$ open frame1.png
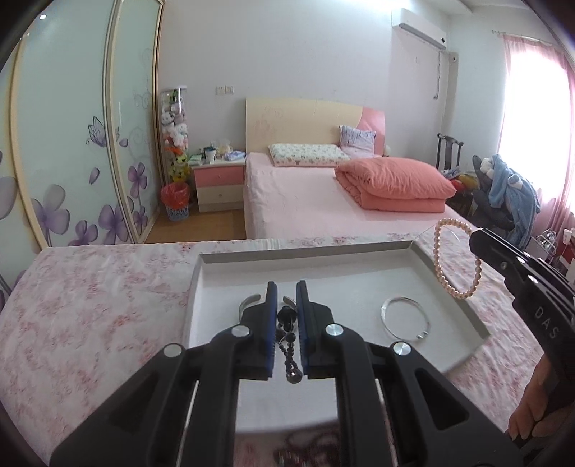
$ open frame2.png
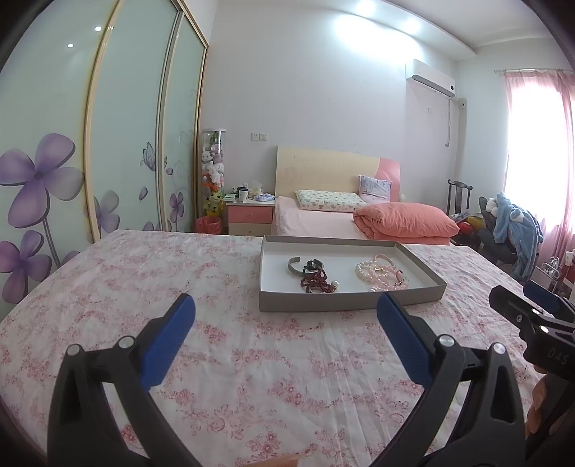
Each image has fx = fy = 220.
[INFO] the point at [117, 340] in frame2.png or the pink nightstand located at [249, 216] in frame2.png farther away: The pink nightstand located at [249, 216] in frame2.png.
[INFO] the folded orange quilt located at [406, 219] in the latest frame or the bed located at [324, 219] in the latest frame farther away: The bed.
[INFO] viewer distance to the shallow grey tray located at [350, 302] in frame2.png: 29 centimetres.
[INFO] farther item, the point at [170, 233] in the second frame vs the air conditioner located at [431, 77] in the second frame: The air conditioner located at [431, 77] in the second frame.
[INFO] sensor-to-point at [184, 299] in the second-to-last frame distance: 24 centimetres.
